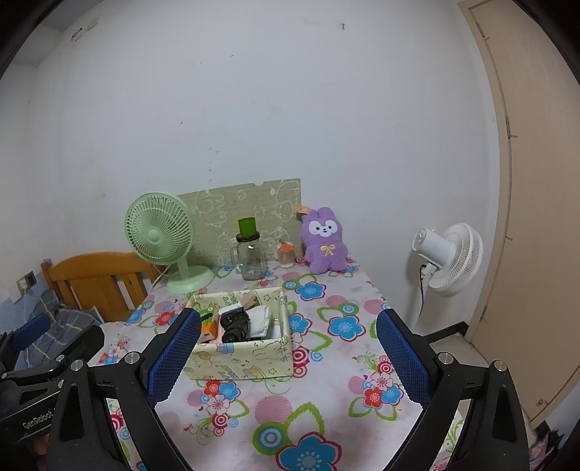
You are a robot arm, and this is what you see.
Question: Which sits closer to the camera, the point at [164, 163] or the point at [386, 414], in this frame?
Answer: The point at [386, 414].

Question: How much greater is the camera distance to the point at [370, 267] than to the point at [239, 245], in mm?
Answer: 206 mm.

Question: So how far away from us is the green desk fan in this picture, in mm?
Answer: 527 mm.

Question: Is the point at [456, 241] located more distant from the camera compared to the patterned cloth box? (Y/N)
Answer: Y.

